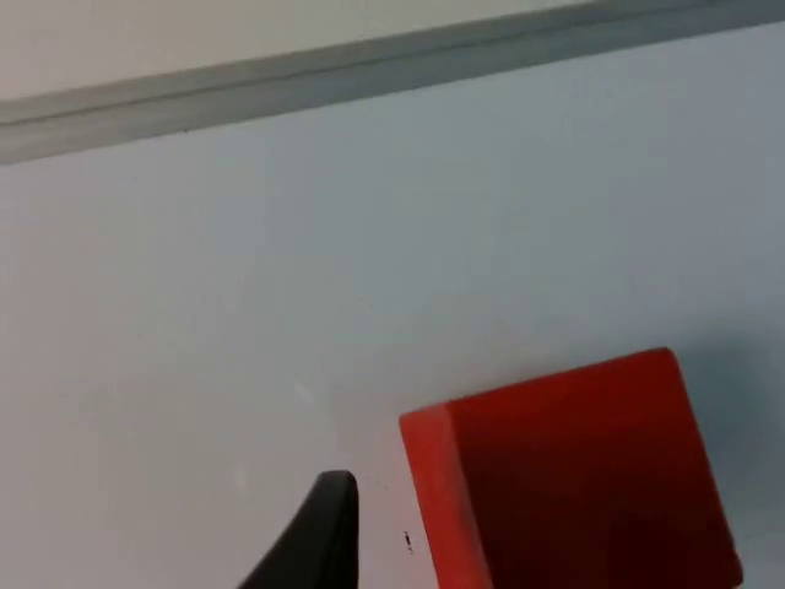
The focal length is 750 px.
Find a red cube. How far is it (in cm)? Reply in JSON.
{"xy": [577, 480], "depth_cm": 15.5}
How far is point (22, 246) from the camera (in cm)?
19.7
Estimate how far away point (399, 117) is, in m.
0.225
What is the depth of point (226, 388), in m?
0.198
